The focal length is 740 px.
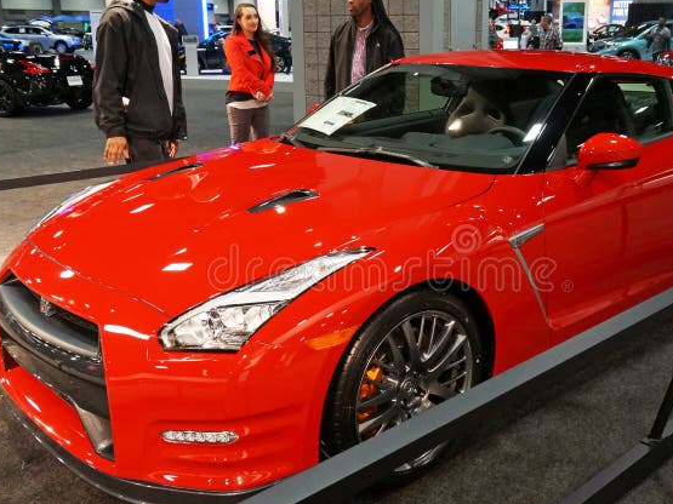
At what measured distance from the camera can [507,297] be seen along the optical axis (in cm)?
237

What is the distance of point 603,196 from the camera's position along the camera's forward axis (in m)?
2.67

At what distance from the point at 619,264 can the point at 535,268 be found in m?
0.56

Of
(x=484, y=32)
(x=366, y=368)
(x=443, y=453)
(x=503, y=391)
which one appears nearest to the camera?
(x=503, y=391)

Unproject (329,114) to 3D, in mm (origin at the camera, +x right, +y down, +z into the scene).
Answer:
(-31, -623, 3357)

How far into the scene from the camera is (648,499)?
2265 millimetres

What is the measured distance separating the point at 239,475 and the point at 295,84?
882 cm

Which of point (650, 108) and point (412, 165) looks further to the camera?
point (650, 108)

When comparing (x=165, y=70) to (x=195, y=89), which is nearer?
(x=165, y=70)

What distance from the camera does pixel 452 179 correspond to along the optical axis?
2.51 metres

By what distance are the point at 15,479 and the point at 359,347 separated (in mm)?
1301

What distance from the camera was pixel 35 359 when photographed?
223cm

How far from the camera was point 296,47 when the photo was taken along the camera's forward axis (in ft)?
32.5

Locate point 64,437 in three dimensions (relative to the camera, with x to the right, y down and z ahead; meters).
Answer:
(-0.76, 0.52, 2.14)

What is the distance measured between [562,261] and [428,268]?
0.67 m

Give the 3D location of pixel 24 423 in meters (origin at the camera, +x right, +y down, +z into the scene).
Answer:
(-0.95, 0.52, 2.32)

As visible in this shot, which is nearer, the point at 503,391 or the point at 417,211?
the point at 503,391

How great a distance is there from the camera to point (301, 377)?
1.90m

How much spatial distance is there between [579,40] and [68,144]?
1583 cm

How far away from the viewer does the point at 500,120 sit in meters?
2.87

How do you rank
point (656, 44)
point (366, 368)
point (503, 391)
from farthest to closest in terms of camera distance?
point (656, 44) > point (366, 368) > point (503, 391)

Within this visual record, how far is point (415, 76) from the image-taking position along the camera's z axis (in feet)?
11.0

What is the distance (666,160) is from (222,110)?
10.7 meters
